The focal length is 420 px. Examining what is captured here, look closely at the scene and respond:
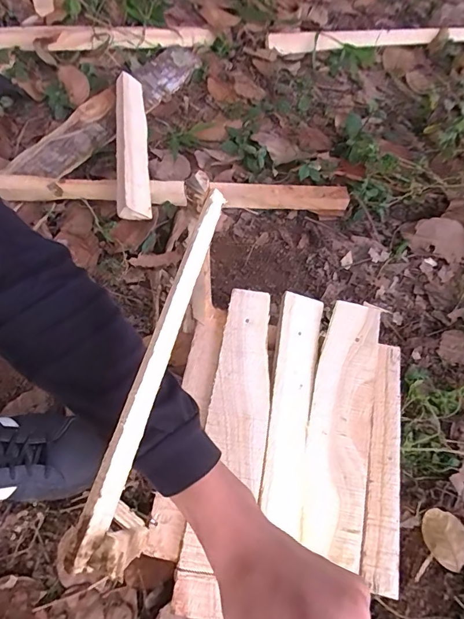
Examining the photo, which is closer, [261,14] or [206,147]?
[206,147]

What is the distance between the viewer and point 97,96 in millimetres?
803

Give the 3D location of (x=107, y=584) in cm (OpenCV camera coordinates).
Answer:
(-13.9, 30.7, 46.7)

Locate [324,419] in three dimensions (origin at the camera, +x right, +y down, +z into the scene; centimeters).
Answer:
(10.5, 12.6, 47.8)

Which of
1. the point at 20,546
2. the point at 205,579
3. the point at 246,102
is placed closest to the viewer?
the point at 205,579

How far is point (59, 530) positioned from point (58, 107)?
0.721 meters

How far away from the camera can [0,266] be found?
0.280 metres

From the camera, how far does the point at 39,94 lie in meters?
0.800

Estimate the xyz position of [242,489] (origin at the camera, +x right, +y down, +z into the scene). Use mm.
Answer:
(8, 128, 297)

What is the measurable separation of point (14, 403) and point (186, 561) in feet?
1.030

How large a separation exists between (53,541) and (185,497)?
0.309 m

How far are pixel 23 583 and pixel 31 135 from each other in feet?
2.317

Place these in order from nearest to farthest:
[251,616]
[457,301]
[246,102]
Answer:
[251,616], [457,301], [246,102]

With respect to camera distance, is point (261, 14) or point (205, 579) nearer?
point (205, 579)

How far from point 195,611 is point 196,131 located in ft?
2.504

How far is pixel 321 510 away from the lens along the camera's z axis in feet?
1.415

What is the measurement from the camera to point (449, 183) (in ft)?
2.274

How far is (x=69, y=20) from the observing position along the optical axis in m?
0.881

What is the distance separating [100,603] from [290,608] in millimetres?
322

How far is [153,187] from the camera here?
2.311 ft

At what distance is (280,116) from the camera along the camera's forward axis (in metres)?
0.837

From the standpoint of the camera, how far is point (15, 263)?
285mm

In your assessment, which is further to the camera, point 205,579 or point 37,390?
point 37,390
